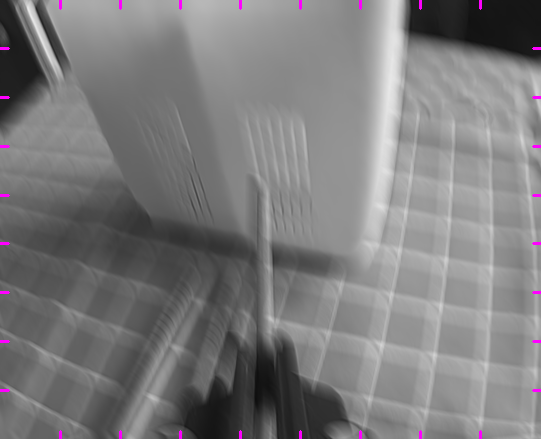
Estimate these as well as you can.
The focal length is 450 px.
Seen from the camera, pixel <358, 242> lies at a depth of 21.5 cm.
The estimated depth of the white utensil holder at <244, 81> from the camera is 15.7 cm.
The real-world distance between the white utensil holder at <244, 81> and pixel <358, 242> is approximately 9.9 cm.
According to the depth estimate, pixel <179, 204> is 23.9 cm from the camera.
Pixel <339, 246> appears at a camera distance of 22.1 cm.
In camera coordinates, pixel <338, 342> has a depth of 20.6 cm.
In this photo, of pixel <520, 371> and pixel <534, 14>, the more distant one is pixel <534, 14>.
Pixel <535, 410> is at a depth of 16.9 cm.
